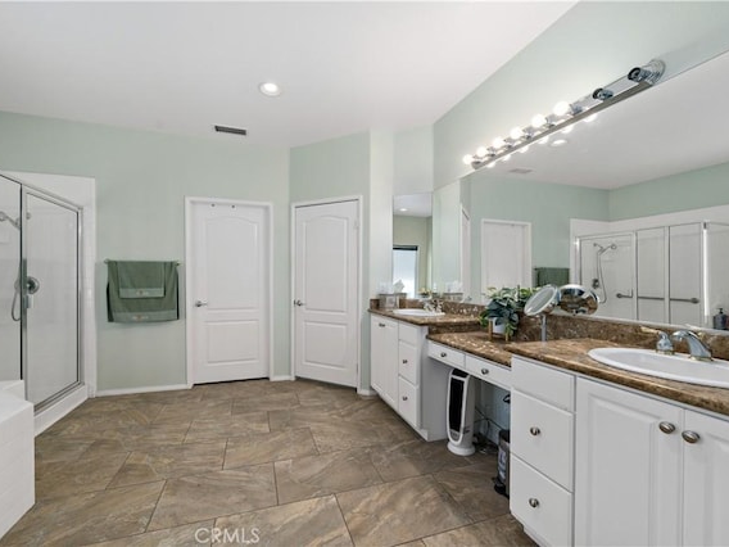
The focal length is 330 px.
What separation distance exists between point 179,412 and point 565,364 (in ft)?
9.30

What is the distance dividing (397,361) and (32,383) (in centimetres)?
275

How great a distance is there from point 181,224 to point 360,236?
1809 millimetres

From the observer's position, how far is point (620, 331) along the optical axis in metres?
1.60

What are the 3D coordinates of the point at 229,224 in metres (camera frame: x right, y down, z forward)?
(-1.46, -0.53, 3.48)

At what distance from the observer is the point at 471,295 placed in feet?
8.51

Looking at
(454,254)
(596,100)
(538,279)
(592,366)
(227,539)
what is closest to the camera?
(592,366)

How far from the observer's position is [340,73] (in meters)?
2.35

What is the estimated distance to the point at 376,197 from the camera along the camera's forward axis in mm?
3261

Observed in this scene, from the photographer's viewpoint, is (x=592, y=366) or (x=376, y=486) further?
(x=376, y=486)

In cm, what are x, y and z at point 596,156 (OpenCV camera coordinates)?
(118, -60, 174)

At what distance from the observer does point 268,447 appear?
219cm

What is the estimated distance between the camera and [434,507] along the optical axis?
1.66 meters

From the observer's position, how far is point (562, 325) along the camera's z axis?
1.90 metres

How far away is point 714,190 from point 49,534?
10.2 ft

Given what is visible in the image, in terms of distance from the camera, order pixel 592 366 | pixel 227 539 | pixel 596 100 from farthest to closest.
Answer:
pixel 596 100
pixel 227 539
pixel 592 366

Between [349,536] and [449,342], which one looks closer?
[349,536]

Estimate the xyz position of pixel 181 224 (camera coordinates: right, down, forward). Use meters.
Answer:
(-1.86, -0.50, 3.27)

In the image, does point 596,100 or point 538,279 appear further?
point 538,279

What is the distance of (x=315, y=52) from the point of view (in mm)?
2108

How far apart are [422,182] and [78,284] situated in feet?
11.1

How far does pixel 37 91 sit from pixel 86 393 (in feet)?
8.40

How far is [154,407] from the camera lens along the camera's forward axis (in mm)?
2789
